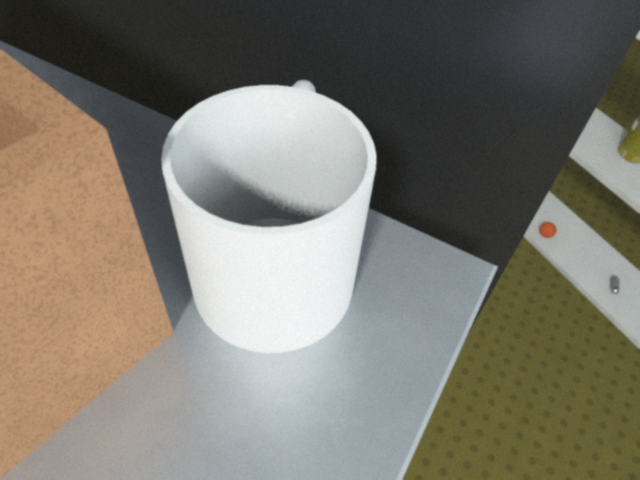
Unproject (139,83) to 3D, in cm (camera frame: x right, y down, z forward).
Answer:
(-15.9, -13.8, 48.2)

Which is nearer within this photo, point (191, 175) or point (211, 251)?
point (211, 251)

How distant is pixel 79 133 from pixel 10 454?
0.131m

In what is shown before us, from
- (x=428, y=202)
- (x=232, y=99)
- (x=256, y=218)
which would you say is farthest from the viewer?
(x=428, y=202)

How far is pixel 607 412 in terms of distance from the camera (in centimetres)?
118.6

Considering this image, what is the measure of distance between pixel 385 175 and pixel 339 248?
0.215 m

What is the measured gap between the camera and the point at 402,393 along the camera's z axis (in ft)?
0.777

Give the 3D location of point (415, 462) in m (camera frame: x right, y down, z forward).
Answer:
(0.192, 0.447, 1.100)

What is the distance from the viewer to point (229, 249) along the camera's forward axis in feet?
0.614

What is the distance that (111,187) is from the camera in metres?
0.169

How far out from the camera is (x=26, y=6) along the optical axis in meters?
0.489

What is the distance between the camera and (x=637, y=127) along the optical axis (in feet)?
3.816

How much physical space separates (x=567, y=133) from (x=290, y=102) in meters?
0.173

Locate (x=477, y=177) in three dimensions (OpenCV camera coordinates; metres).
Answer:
(0.105, -0.042, 0.364)

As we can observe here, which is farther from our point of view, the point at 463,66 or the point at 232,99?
the point at 463,66

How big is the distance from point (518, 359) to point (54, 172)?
1257mm

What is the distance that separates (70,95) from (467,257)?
26.2 cm

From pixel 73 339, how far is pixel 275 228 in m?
0.085

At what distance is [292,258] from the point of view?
19.0cm

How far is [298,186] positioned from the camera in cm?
26.6

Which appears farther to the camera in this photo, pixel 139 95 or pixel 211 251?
pixel 139 95

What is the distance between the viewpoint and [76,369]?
20.7 cm

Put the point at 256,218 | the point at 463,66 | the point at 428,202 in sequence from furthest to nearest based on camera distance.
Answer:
the point at 428,202, the point at 463,66, the point at 256,218
